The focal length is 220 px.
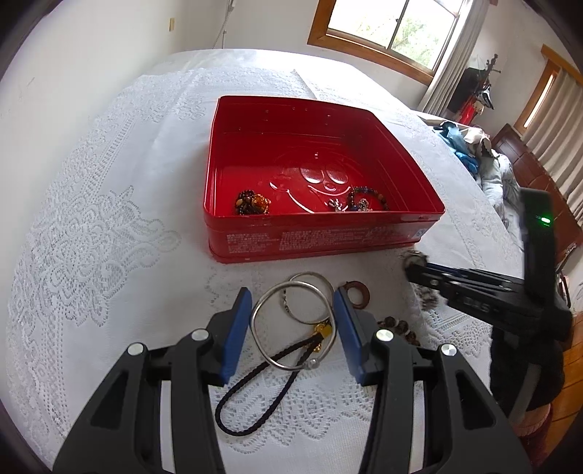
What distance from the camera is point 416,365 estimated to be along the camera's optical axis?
63 millimetres

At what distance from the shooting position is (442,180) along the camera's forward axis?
1.253ft

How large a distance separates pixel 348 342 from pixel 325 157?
295 mm

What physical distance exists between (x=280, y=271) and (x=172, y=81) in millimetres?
616

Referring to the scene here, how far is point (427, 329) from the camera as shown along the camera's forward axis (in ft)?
0.659

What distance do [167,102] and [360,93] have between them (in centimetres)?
55.8

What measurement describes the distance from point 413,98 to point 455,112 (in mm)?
682

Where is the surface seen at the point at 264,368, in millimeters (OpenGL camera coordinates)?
(-23, -102, -158)

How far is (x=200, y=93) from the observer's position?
15.69 inches

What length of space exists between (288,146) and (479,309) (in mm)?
319

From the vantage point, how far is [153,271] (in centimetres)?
18.4

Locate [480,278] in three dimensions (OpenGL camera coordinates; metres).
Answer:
(0.193, -0.039, -0.167)

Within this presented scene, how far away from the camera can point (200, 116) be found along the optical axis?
339 millimetres

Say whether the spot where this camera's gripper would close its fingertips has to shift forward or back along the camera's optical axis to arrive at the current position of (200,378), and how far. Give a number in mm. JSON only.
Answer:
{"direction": "back", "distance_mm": 75}

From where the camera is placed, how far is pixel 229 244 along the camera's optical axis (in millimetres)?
178

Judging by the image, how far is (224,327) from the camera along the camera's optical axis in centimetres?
8.0

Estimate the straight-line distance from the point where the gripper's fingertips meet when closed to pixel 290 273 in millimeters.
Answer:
82

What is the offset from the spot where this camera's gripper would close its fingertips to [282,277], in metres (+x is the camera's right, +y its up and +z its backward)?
(-0.009, 0.001, -0.078)

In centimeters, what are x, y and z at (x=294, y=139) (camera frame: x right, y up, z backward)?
(0.3, 16.5, -33.8)

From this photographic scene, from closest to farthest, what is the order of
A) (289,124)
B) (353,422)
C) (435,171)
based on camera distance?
(353,422)
(289,124)
(435,171)

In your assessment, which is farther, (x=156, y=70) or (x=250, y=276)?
(x=156, y=70)

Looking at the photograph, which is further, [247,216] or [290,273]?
[290,273]

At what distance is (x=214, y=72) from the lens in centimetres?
49.8

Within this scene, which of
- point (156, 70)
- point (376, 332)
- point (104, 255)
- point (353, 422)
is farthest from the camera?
point (156, 70)

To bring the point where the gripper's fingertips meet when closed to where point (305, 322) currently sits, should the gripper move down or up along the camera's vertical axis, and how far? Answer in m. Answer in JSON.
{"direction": "down", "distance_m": 0.036}

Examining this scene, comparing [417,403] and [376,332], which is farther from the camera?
[417,403]

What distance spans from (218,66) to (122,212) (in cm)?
64.2
